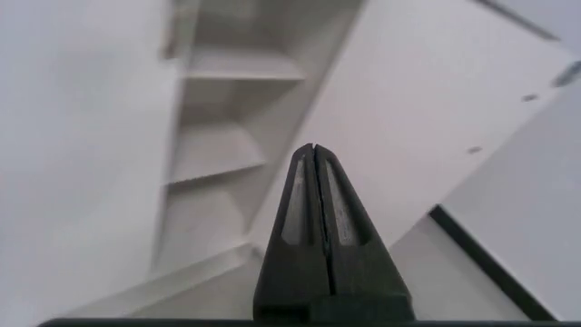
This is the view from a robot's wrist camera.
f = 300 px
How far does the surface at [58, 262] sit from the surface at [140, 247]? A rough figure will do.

5 cm.

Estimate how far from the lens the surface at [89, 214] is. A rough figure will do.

19 cm.

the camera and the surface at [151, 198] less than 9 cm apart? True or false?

False.

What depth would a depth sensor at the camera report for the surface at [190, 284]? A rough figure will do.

33 cm.

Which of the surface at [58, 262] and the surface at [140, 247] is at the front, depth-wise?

The surface at [58, 262].

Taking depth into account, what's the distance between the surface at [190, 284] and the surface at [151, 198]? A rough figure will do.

16 cm.

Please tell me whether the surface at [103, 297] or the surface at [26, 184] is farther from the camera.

The surface at [103, 297].

